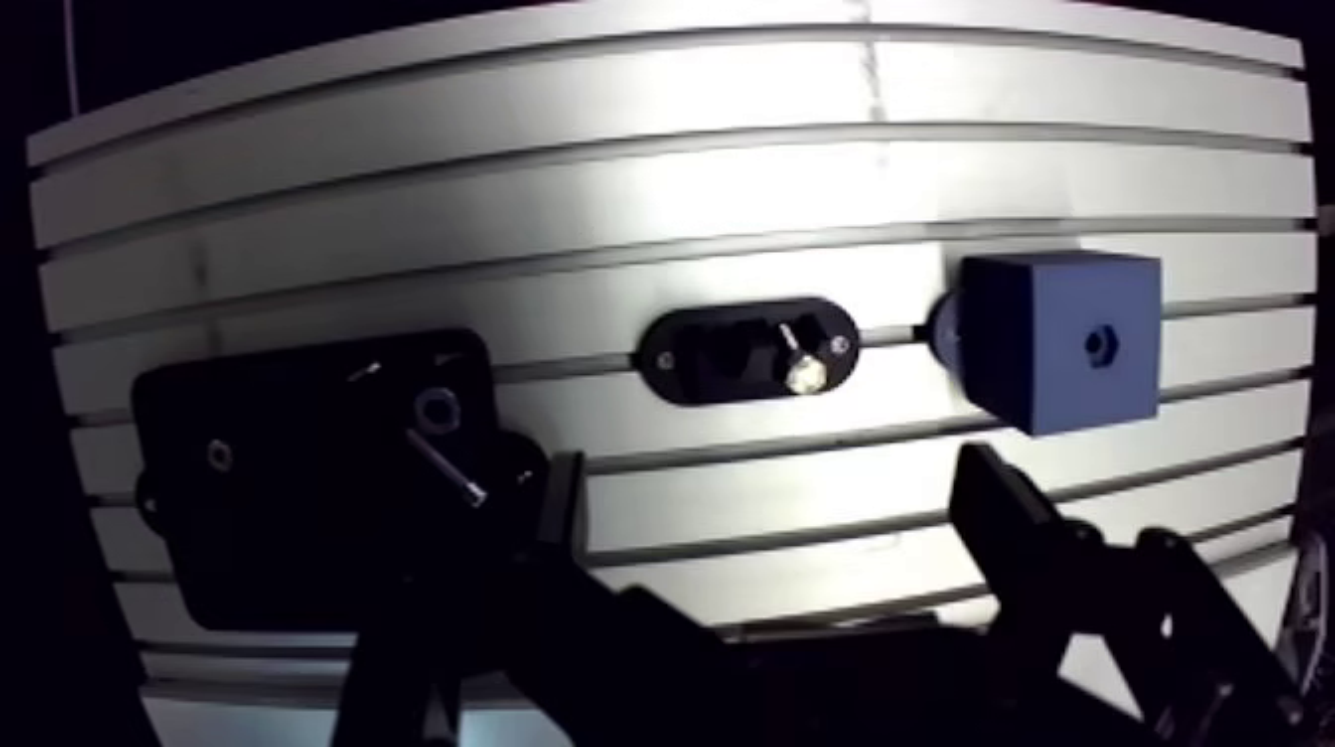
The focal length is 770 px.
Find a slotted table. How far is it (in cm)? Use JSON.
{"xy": [594, 177], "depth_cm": 33.9}
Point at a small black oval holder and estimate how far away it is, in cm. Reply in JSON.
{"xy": [698, 358], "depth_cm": 34.0}
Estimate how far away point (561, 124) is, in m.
0.333
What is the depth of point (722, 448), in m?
0.374
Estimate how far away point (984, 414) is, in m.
0.371
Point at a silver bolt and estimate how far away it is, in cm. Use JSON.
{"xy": [803, 364], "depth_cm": 30.7}
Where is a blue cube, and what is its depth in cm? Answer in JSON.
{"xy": [1053, 338], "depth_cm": 28.7}
